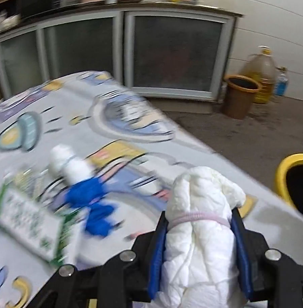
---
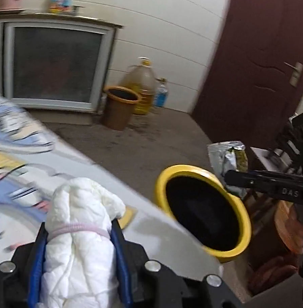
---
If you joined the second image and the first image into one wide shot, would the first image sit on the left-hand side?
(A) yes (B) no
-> A
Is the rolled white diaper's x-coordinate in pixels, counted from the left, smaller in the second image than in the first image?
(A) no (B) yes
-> B
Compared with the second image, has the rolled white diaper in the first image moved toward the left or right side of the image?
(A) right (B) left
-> A
